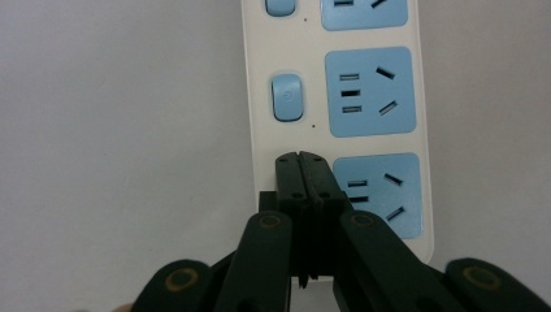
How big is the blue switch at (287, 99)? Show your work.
True size ≈ 1.8 cm
Endpoints: (287, 74), (287, 121)
Size in pixels = 121 - 74 = 47 px
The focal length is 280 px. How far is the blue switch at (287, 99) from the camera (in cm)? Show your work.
Distance from the camera = focal length × true size / size in pixels = 280 × 1.8 / 47 = 10.7 cm
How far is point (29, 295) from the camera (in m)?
0.142
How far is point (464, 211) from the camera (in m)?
0.140
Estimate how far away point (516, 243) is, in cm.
14.0
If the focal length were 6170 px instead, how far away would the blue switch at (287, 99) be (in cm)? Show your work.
Distance from the camera = focal length × true size / size in pixels = 6170 × 1.8 / 47 = 236.3 cm
